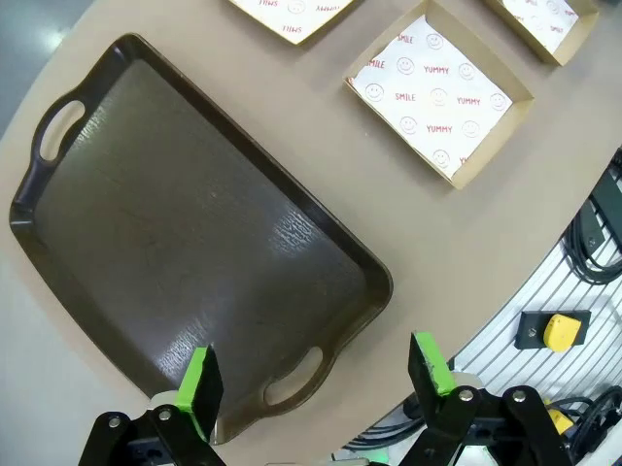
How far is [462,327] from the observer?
13.16 inches

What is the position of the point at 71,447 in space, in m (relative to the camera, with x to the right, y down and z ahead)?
(-0.386, 0.338, 0.401)

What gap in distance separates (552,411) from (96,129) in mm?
789

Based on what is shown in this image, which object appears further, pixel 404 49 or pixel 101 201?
pixel 101 201

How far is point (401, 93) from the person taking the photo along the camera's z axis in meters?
0.308

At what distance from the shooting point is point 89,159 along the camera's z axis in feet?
1.100

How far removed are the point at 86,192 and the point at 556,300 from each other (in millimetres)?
680

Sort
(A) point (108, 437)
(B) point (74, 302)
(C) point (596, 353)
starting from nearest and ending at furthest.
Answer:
1. (A) point (108, 437)
2. (B) point (74, 302)
3. (C) point (596, 353)

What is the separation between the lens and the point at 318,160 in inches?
12.75

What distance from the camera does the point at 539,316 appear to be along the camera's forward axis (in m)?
0.465

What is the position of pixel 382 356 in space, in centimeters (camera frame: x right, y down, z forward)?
(7.4, 12.2, 34.2)

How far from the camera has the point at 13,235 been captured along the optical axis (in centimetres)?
35.9

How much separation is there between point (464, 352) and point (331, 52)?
0.454 metres

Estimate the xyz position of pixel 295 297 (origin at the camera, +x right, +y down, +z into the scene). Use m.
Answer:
(-0.014, 0.058, 0.337)

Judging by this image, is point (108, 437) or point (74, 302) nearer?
point (108, 437)

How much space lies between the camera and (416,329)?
0.337m

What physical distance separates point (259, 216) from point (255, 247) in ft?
0.096

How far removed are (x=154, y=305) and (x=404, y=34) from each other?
0.382 metres

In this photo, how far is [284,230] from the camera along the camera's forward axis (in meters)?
0.330

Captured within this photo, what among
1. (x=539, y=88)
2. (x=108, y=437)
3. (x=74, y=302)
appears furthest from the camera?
(x=74, y=302)

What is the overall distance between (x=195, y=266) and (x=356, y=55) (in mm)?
262

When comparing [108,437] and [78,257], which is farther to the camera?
[78,257]

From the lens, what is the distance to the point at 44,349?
0.376 metres
